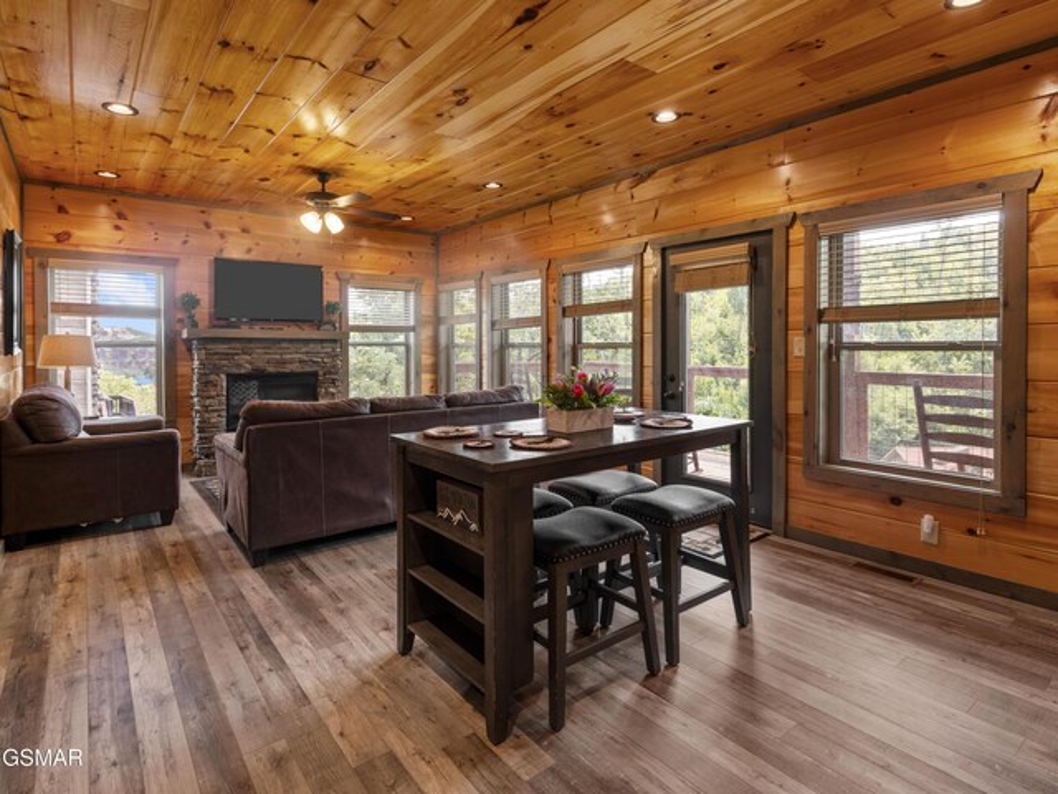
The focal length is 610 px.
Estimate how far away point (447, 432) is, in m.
2.553
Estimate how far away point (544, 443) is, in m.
2.320
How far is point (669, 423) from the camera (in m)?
2.904
